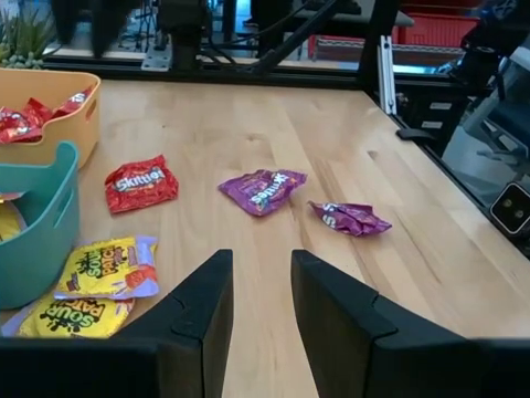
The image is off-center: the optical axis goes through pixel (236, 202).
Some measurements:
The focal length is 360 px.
how far is the purple packet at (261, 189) from the camera along each axis (x right, y down, z forward)? give three numbers in inches.
[1.1, -0.6, 16.0]
